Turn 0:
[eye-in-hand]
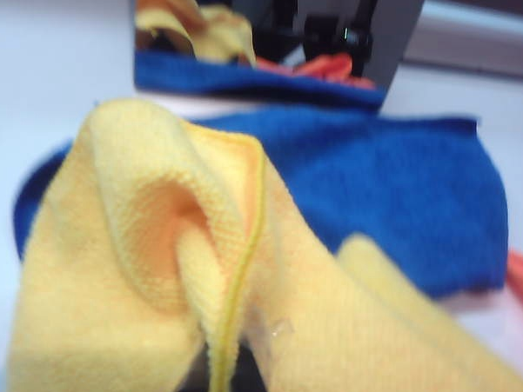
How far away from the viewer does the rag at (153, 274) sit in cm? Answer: Estimated at 12.2 centimetres.
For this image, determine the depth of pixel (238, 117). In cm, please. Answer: 25.3 centimetres or so.
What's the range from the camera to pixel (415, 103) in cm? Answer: Around 35.9 centimetres.
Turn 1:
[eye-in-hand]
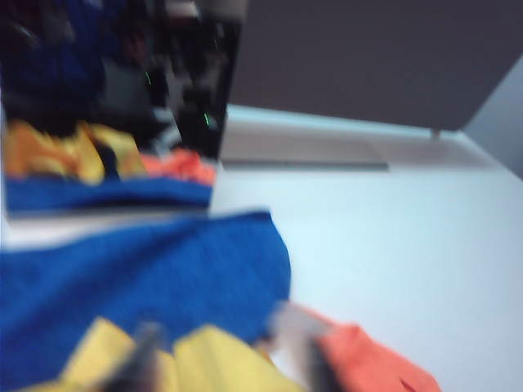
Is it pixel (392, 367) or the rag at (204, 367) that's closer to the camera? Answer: The rag at (204, 367) is nearer the lens.
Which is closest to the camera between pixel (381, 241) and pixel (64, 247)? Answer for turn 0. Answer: Pixel (64, 247), I think.
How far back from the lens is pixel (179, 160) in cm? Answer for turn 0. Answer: Maybe 12.1 centimetres.
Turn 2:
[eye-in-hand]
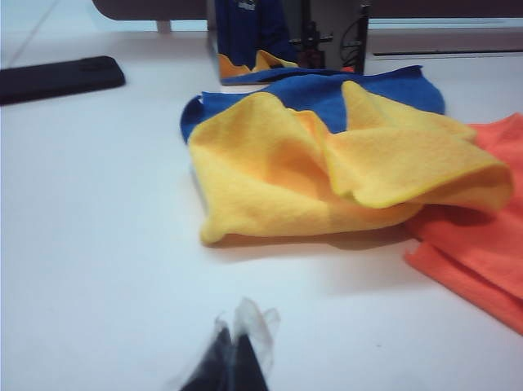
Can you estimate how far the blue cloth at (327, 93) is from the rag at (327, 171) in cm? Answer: 20.2 centimetres or so.
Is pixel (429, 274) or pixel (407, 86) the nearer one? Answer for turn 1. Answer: Should be pixel (429, 274).
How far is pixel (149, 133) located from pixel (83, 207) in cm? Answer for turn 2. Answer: Estimated: 11.5 centimetres.
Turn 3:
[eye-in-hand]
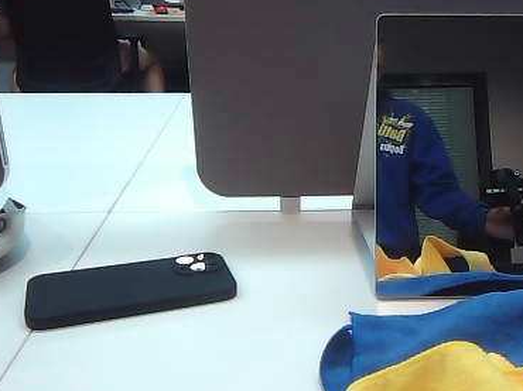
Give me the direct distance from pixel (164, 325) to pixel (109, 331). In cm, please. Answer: My estimate is 4.0 centimetres.
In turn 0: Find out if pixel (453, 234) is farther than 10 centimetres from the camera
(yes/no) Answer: yes
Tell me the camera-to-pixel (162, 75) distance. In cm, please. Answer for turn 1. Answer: About 35.0 centimetres from the camera.
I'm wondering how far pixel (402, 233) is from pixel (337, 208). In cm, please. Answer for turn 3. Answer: Close to 19.9 centimetres.
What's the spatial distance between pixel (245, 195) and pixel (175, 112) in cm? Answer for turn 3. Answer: 54.3 centimetres or so.
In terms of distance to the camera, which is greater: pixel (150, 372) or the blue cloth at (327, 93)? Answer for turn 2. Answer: Probably the blue cloth at (327, 93).
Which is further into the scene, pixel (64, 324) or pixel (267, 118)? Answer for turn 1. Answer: Pixel (267, 118) is the more distant one.
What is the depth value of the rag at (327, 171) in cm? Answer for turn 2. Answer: Somewhere near 27.4 centimetres.
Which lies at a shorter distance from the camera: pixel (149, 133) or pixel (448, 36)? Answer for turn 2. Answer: That would be pixel (149, 133).
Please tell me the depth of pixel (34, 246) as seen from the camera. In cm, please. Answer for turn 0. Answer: 13.2 centimetres, roughly.
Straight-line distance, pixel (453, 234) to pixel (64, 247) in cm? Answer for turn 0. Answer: About 21.2 centimetres.
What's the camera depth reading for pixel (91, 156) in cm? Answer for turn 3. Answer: 94.4 centimetres from the camera.
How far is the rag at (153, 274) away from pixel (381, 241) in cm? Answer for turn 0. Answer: About 14.9 centimetres apart.
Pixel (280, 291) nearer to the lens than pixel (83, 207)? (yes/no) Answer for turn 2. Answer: yes
